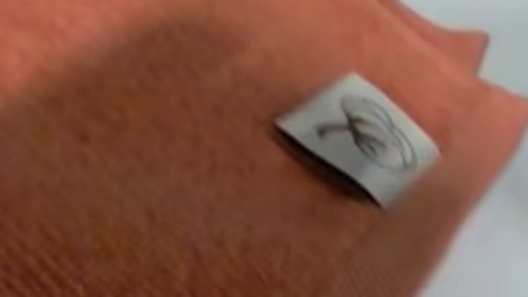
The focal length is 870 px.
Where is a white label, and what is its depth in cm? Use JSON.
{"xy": [350, 126], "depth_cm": 24.4}
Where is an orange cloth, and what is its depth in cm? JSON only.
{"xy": [115, 16], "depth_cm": 22.2}
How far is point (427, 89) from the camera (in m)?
0.275
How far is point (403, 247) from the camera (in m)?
0.221
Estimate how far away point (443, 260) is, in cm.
22.8
